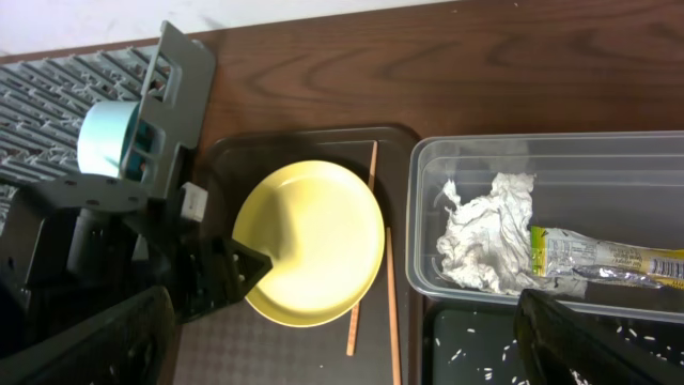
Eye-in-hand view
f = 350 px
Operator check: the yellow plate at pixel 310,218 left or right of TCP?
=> Left.
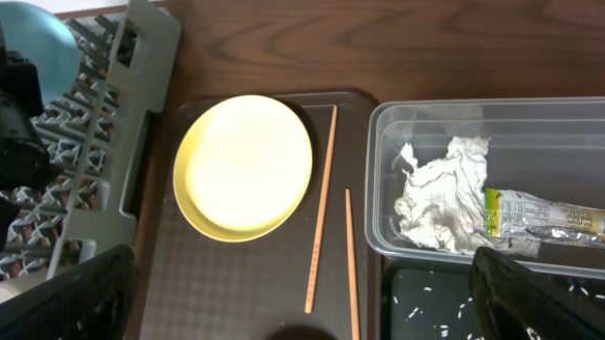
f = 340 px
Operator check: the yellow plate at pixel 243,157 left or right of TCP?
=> Left.
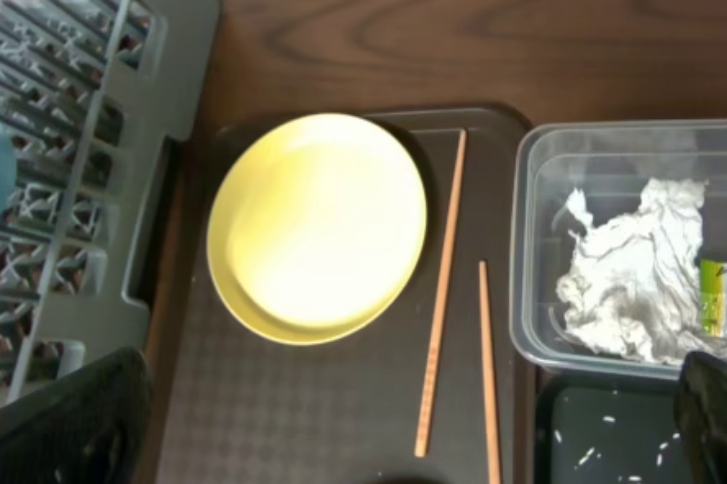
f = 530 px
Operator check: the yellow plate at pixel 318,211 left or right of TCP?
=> Left.
